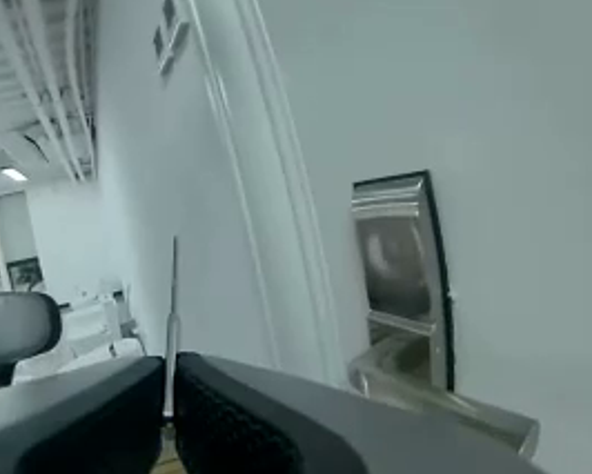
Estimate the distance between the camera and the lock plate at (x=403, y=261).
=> about 24.9 centimetres
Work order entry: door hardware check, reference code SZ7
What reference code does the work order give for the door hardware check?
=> The reference code is SZ7.
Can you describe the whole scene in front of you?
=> You are close to a pale door with a metal handle, and its frame and a light wall are to the left. Further left, the view opens into a white room with an exposed ceiling and a lit ceiling light. The whole picture is tilted.
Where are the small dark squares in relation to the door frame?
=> On the wall, left of the frame
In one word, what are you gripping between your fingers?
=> Key
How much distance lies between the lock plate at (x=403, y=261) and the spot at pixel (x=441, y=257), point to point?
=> about 2.8 centimetres
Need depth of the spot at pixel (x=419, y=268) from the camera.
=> about 23.9 centimetres
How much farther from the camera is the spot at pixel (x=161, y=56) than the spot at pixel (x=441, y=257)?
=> about 33.1 centimetres
